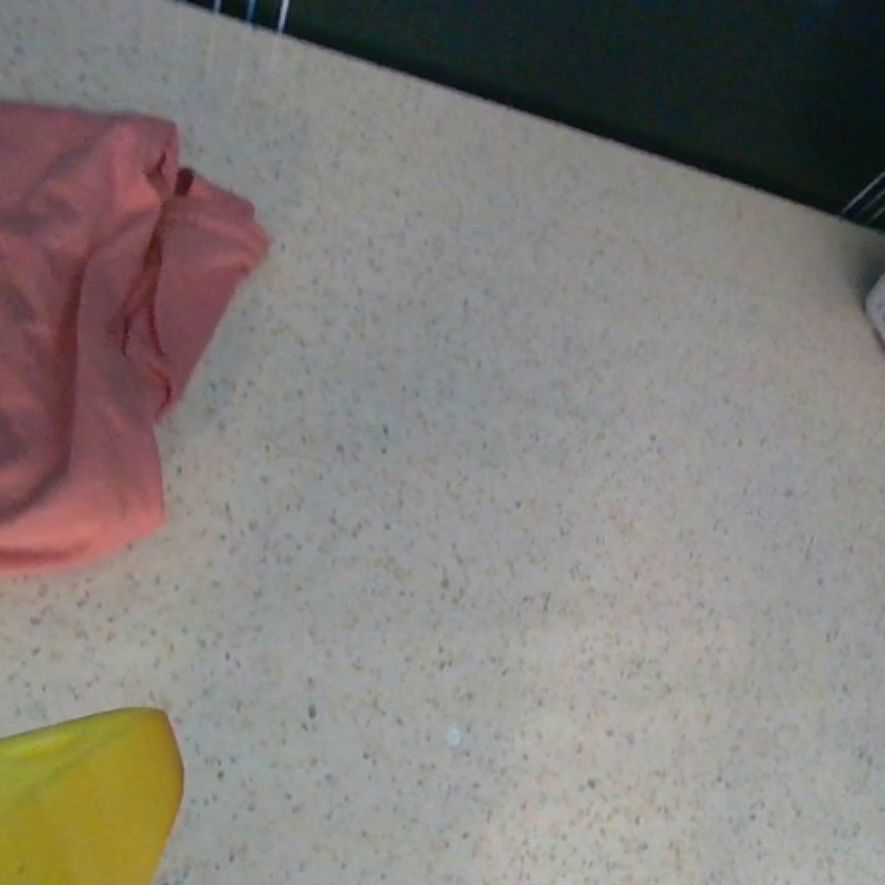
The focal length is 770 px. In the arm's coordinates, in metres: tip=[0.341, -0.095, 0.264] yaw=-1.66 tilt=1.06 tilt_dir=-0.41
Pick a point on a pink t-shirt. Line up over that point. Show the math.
Pink t-shirt: pixel (32, 356)
Going straight down, the gripper lands at: (236, 846)
Error right in the picture ≈ -0.112 m
Error up in the picture ≈ 0.165 m
Picture right, in the arm's axes = (cos(yaw), sin(yaw)) = (cos(-1.66), sin(-1.66)) = (-0.089, -0.996)
Picture up, in the arm's axes = (-sin(yaw), cos(yaw)) = (0.996, -0.089)
Move = error right * picture right + error up * picture up = -0.112 * (-0.089, -0.996) + 0.165 * (0.996, -0.089) = (0.174, 0.097) m
New position = tip + move = (0.341, -0.095) + (0.174, 0.097) = (0.515, 0.002) m
Length of the move = sqrt(0.174^2 + 0.097^2) = 0.199 m
Already lined up (within 0.02 m)? 0.199 >= 0.02, so no
